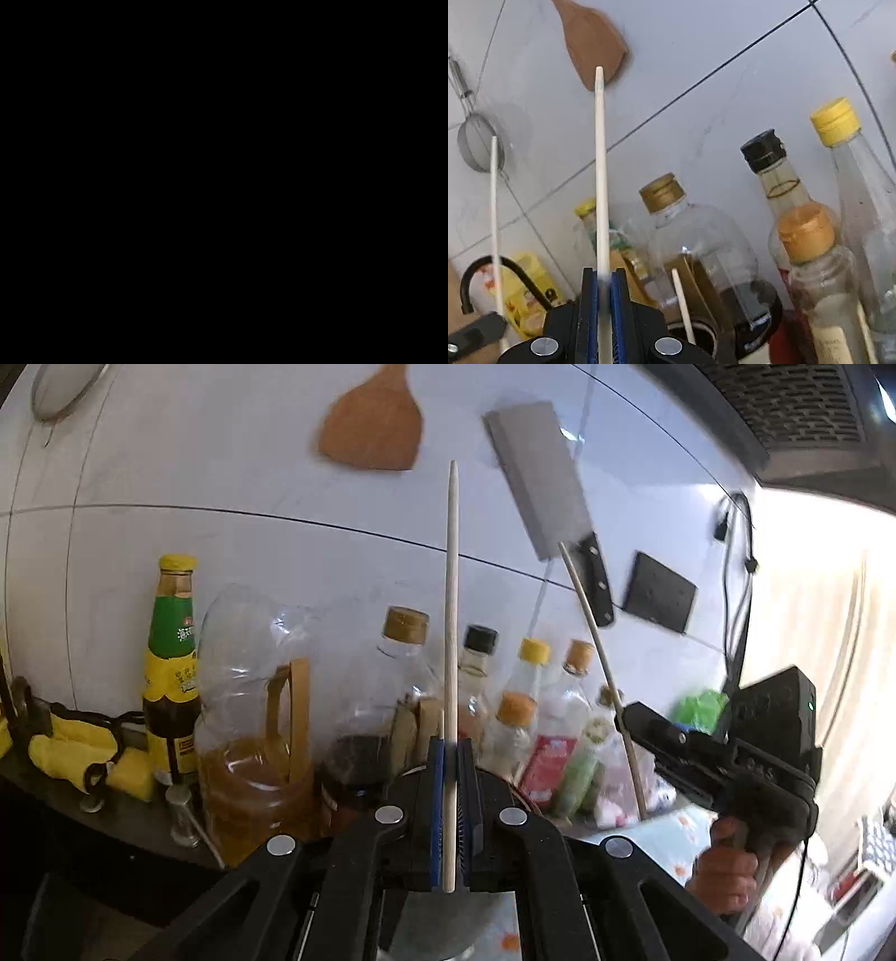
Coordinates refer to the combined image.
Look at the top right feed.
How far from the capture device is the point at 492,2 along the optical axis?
1.531 ft

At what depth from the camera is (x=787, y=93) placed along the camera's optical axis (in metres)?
0.27

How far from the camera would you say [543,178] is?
640mm

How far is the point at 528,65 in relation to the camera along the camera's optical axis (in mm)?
488

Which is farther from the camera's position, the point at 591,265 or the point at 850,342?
the point at 591,265

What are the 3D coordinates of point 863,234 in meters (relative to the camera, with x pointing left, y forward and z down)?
(-0.133, 0.207, 0.033)

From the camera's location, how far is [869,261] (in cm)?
20.6

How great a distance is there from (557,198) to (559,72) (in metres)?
0.28

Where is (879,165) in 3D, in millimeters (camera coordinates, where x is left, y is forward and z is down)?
(-145, 206, -12)

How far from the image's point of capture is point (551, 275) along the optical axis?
0.81 metres

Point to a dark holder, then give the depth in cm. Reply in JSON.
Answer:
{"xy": [701, 334], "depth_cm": 22.8}

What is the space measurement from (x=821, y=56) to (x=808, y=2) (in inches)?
1.66

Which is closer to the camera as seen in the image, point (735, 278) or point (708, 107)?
point (735, 278)

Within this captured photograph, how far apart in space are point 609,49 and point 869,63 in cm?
26.7

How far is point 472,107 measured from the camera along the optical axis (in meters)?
0.73

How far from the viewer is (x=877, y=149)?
23.8 cm

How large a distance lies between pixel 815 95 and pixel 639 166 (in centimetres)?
24.6

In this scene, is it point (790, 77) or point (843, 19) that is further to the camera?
point (790, 77)
